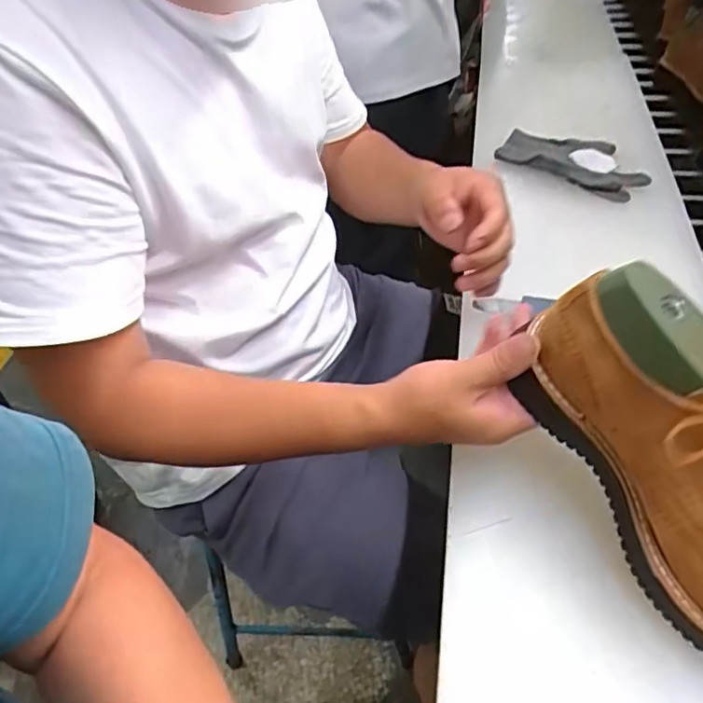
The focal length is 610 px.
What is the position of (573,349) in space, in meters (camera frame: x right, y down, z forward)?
(0.139, -0.001, 0.378)

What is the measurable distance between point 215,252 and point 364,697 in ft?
2.80

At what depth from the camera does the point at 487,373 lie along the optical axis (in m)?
0.41

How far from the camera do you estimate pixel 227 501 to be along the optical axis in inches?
24.69

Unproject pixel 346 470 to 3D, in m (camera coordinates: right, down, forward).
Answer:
(-0.005, 0.123, 0.626)

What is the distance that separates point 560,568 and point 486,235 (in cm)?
25.6

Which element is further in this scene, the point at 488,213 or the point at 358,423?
the point at 488,213

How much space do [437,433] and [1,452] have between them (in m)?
0.27

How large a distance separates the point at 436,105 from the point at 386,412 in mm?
799

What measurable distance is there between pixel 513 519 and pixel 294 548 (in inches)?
8.92

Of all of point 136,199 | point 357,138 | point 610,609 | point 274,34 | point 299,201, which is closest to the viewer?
point 610,609

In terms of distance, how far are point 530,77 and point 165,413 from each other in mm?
917

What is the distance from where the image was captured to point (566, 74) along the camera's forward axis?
3.425 feet

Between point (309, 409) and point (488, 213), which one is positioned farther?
point (488, 213)

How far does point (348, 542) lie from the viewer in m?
0.57

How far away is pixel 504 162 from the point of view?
0.78 metres

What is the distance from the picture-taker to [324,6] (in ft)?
2.39

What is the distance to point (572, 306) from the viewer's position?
1.227ft

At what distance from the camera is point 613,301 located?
351 mm

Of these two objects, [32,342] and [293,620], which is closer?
[32,342]

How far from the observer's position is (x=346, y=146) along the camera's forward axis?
2.385ft

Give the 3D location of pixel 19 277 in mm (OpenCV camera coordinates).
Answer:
(-222, -50, 405)

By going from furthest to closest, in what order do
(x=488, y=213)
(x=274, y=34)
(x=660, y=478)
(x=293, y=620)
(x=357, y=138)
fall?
(x=293, y=620)
(x=357, y=138)
(x=274, y=34)
(x=488, y=213)
(x=660, y=478)
